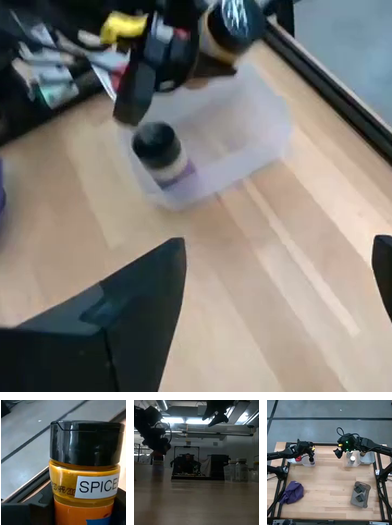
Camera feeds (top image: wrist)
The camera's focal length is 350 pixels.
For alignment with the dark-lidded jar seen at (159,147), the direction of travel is left.
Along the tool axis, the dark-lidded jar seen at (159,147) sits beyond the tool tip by 0.24 m.
